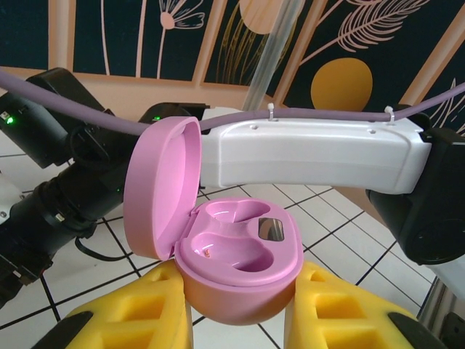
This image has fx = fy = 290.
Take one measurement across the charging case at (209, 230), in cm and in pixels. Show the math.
Physical span ≈ 5.7 cm
Opposite edges: (133, 152), (283, 307)
Span in pixels = √((283 - 133)² + (307 - 152)²) = 216 px
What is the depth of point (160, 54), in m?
0.680
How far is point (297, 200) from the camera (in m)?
0.679
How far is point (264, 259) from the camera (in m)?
0.085
